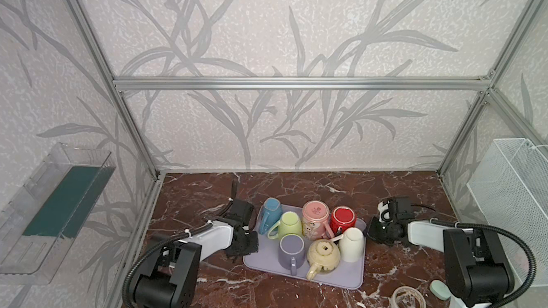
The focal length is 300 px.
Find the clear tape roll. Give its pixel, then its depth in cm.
(408, 303), 89.4 cm
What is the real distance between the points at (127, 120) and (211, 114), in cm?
28.5
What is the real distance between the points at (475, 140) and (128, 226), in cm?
128.9
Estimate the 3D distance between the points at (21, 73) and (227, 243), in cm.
58.1
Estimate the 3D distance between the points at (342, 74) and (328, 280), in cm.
65.3
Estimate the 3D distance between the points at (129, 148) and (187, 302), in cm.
79.1
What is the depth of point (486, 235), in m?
0.566
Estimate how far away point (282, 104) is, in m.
1.054
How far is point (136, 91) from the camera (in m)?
1.009
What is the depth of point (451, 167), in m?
1.231
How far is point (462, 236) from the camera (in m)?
0.565
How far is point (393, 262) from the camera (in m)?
0.981
